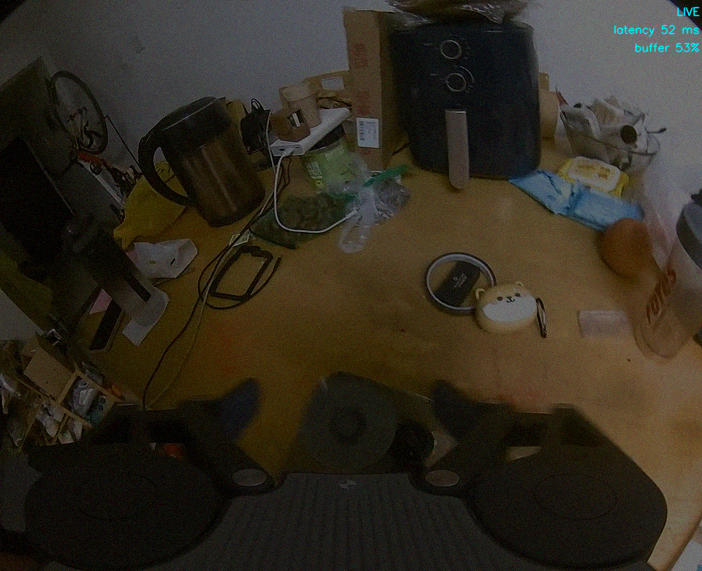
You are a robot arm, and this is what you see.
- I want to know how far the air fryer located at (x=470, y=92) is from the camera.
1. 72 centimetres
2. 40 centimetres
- 2. 40 centimetres
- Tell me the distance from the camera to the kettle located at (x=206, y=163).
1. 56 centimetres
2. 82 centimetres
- 1. 56 centimetres
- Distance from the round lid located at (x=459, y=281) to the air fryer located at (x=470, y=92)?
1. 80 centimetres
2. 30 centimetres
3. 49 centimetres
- 2. 30 centimetres
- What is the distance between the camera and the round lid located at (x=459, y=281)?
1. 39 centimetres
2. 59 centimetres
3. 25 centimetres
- 1. 39 centimetres
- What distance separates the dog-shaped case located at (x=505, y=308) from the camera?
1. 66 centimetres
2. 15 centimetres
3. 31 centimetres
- 3. 31 centimetres
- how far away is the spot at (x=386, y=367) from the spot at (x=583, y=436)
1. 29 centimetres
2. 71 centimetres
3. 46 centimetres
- 1. 29 centimetres
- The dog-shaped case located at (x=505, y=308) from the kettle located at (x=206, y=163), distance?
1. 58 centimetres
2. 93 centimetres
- 1. 58 centimetres
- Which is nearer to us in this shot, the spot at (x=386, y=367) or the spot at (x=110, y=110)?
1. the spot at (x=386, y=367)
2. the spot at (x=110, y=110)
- 1. the spot at (x=386, y=367)
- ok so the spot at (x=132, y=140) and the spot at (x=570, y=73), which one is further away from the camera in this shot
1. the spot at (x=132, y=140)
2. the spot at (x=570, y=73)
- 1. the spot at (x=132, y=140)
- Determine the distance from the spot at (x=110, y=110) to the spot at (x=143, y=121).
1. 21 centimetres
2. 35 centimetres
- 2. 35 centimetres
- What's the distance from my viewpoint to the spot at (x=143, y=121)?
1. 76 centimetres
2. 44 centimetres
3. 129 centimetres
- 3. 129 centimetres
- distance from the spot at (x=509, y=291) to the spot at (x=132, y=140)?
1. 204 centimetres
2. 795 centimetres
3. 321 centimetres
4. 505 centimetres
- 1. 204 centimetres
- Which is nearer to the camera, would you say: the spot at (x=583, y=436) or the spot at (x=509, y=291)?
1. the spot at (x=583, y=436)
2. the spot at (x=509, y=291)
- 1. the spot at (x=583, y=436)
